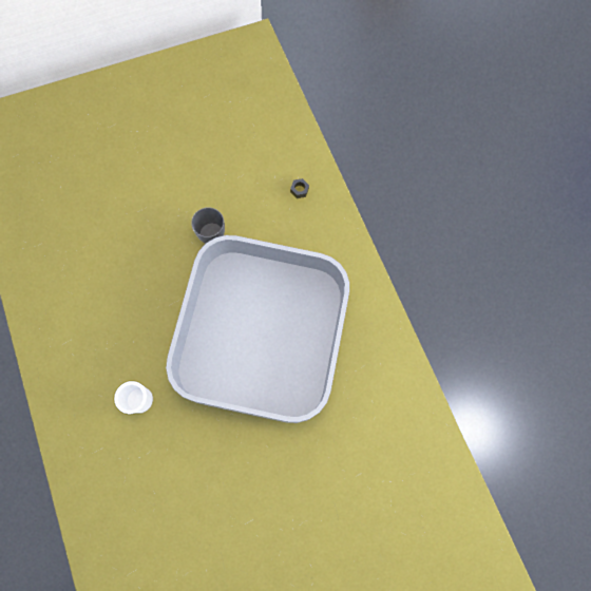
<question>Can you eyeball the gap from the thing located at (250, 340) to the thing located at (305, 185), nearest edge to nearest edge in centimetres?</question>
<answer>13</answer>
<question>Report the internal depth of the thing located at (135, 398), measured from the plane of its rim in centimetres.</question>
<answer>5</answer>
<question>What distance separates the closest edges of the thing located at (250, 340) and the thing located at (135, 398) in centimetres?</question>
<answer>4</answer>
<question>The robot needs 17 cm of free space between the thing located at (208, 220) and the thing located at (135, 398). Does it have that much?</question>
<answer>yes</answer>
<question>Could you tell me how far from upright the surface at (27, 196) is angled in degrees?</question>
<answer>90</answer>
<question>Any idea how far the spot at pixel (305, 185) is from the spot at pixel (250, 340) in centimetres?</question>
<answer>32</answer>
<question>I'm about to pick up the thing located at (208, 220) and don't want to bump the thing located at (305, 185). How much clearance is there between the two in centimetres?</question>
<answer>15</answer>
